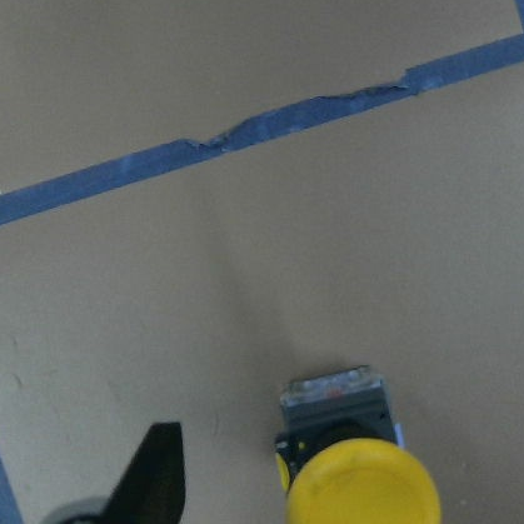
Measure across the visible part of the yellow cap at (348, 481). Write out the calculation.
Actual size ≈ 3.9 cm
Edges: (294, 481), (432, 481)
Size in pixels = 432 - 294 = 138 px
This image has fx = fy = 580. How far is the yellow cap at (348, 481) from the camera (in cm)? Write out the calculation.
Depth = focal length * actual size / size in pixels = 580 * 3.9 / 138 = 16.4 cm
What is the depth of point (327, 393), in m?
0.202
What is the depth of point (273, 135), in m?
0.210
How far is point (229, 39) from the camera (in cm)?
20.7
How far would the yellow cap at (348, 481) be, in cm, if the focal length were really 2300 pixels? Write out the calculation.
Depth = focal length * actual size / size in pixels = 2300 * 3.9 / 138 = 65.0 cm
